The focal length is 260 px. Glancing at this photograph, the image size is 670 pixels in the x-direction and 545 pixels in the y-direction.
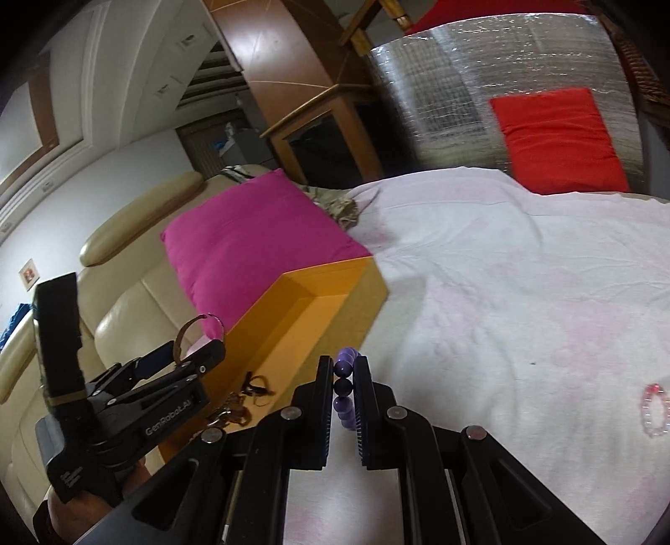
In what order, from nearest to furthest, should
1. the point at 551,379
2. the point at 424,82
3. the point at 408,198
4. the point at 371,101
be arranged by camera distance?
the point at 551,379 → the point at 408,198 → the point at 424,82 → the point at 371,101

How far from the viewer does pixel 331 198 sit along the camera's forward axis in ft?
2.67

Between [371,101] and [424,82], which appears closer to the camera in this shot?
[424,82]

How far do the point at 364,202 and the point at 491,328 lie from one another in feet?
1.58

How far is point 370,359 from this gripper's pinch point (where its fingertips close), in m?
0.17

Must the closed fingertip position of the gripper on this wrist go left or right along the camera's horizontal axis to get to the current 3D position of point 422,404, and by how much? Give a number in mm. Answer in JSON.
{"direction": "right", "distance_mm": 75}

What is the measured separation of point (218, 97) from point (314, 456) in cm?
514.0

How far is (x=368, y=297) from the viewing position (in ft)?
1.09

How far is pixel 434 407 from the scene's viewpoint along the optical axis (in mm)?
205

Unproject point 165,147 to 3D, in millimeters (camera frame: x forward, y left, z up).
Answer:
(3033, 2902, 2483)

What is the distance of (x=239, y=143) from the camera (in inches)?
137.32

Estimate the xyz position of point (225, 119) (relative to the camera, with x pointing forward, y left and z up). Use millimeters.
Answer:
(3728, 2176, 3388)

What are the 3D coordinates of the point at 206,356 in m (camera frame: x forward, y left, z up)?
(0.176, 0.102, -0.046)

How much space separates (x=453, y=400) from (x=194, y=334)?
550 millimetres

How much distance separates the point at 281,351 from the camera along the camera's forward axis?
380 millimetres

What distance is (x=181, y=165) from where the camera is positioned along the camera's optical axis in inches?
130.47

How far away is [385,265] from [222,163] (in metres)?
4.70

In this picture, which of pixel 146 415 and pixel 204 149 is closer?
pixel 146 415

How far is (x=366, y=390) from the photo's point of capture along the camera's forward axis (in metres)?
0.09

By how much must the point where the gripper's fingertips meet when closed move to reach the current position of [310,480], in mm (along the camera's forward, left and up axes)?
(64, 28, -133)

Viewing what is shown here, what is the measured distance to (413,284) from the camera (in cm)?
36.6

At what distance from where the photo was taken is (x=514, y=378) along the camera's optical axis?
18.8 centimetres

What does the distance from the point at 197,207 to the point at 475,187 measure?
64.7cm

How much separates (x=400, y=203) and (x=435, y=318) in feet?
1.23

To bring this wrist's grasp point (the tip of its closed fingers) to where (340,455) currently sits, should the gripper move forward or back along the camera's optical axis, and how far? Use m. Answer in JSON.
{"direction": "forward", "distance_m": 0.075}

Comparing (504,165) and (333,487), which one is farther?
(504,165)

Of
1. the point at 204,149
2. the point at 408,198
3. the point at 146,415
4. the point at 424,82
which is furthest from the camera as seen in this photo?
the point at 204,149
